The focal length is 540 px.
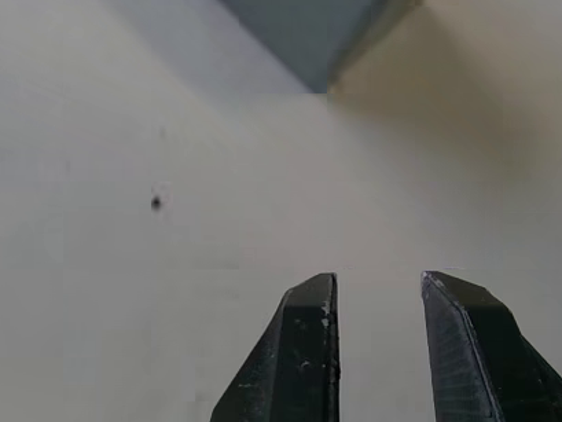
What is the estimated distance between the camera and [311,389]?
2.53 inches

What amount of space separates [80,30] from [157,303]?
85 mm

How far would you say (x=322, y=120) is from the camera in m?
0.184

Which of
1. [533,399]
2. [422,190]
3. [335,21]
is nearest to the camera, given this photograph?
[533,399]

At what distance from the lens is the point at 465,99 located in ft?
0.679

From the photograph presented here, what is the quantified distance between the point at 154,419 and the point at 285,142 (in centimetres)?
9.1

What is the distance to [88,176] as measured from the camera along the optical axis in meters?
0.153

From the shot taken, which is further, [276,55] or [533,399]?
[276,55]

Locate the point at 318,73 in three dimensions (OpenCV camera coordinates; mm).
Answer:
(12, -44, 177)

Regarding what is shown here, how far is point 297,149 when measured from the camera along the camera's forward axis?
0.580ft

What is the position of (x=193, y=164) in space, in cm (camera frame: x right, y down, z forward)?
(-2.6, -1.4, 16.4)

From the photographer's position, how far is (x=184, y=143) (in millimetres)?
166

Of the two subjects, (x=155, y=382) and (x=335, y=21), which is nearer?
(x=155, y=382)

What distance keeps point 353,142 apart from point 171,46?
2.59 inches

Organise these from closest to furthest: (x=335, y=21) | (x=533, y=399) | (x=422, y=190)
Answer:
(x=533, y=399) → (x=335, y=21) → (x=422, y=190)

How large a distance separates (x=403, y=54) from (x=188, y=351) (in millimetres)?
135

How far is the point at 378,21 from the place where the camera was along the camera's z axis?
0.158 metres

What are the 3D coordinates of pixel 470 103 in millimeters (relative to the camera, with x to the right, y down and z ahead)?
(73, -41, 207)

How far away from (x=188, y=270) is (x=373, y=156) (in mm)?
75

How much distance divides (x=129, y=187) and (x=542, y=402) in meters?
0.123

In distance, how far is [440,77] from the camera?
20.7cm

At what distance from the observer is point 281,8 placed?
0.550 ft
